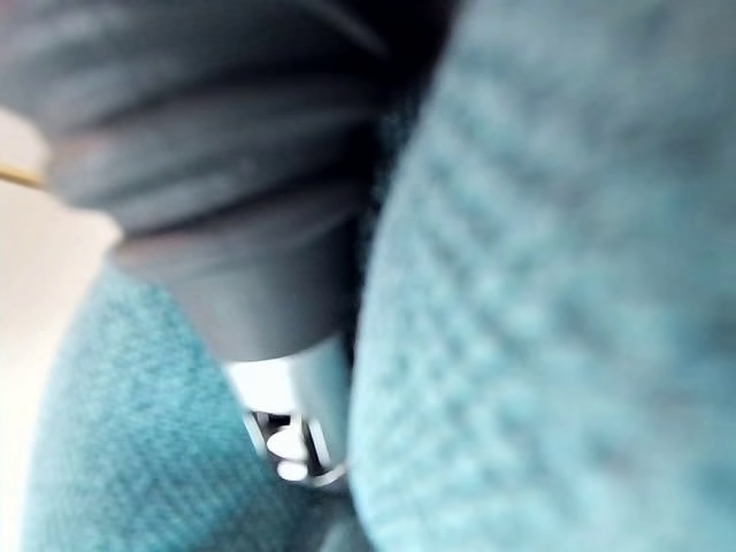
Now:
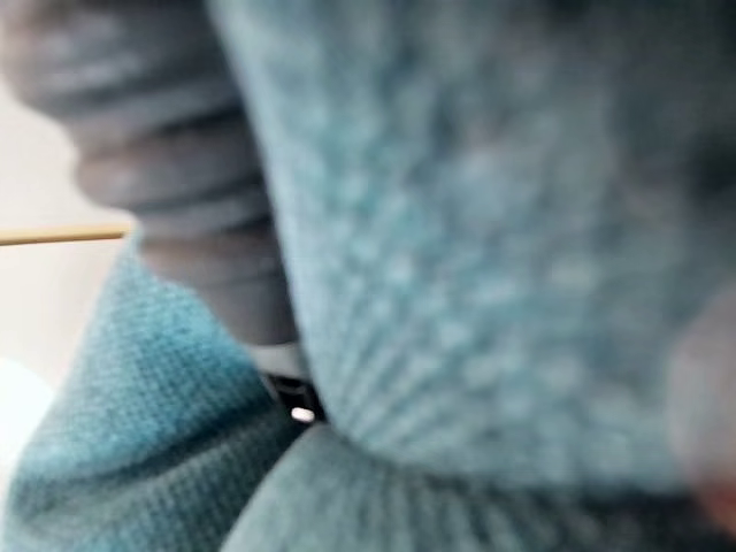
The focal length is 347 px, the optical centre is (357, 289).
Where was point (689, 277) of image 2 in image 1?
out of view
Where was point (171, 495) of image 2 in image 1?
out of view
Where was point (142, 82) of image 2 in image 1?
moved
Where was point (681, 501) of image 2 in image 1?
out of view
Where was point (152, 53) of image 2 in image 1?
moved
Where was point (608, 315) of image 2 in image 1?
out of view
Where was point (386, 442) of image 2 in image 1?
out of view
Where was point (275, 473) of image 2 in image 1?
out of view
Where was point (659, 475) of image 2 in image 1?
out of view
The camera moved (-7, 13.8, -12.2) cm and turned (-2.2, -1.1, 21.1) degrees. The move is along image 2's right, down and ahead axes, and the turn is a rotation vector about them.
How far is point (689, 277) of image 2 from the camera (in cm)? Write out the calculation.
Match in image 1: out of view, so can't triangulate
Depth ~ 3.9 cm
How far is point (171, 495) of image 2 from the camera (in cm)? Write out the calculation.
Match in image 1: out of view, so can't triangulate
Depth ~ 7.2 cm
